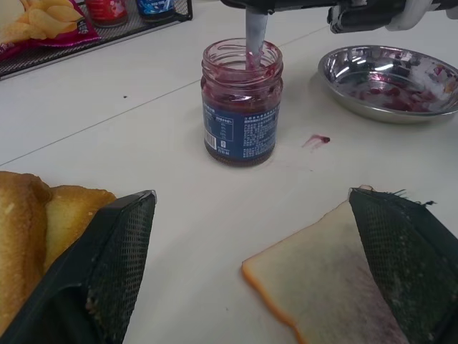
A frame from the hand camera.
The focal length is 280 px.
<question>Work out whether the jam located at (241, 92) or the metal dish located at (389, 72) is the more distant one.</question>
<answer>the metal dish</answer>
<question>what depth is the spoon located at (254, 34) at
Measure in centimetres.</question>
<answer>18.1 centimetres</answer>
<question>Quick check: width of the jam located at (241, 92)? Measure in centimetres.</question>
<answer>5.3 centimetres</answer>
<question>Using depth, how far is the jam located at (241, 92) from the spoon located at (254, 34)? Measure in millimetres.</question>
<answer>40 millimetres</answer>
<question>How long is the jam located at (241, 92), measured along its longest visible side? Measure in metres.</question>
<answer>0.089 metres</answer>
